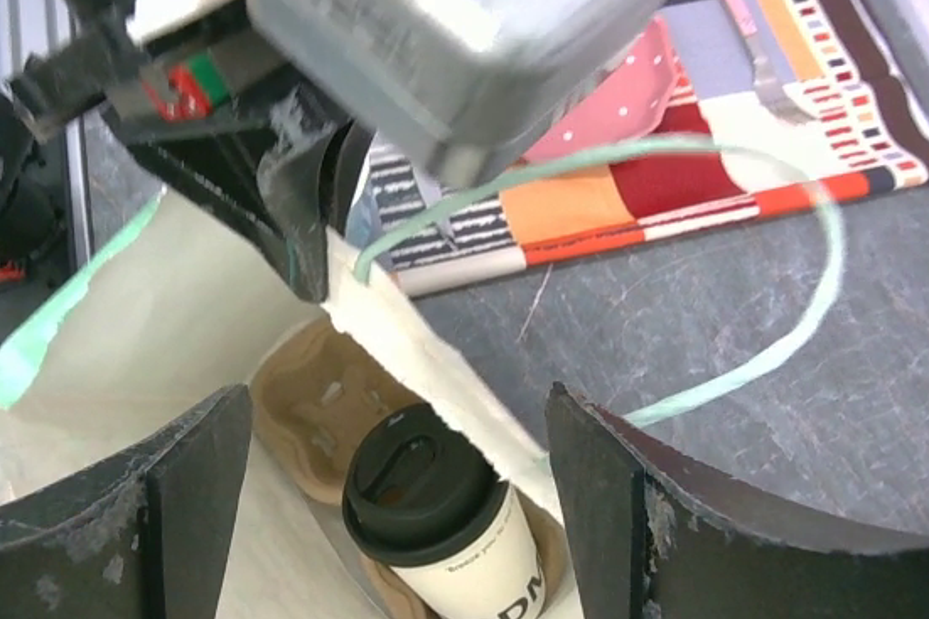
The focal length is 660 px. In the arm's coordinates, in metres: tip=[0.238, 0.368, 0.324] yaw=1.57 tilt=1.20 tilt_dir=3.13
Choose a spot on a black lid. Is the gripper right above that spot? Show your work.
Black lid: pixel (424, 493)
Going straight down, the gripper lands at: (389, 477)
Error right in the picture ≈ 0.015 m
Error up in the picture ≈ -0.008 m
Picture right, in the arm's axes = (cos(yaw), sin(yaw)) = (cos(1.57), sin(1.57)) = (0.001, 1.000)
Picture up, in the arm's axes = (-sin(yaw), cos(yaw)) = (-1.000, 0.001)
Move = error right · picture right + error up · picture up = 0.015 · (0.001, 1.000) + (-0.008) · (-1.000, 0.001) = (0.008, 0.015) m
Target = tip + move = (0.238, 0.368) + (0.008, 0.015) = (0.246, 0.383) m
Length of the move = √(0.008² + 0.015²) = 0.017 m
Lined up (within 0.02 m)? 0.017 < 0.02, so yes
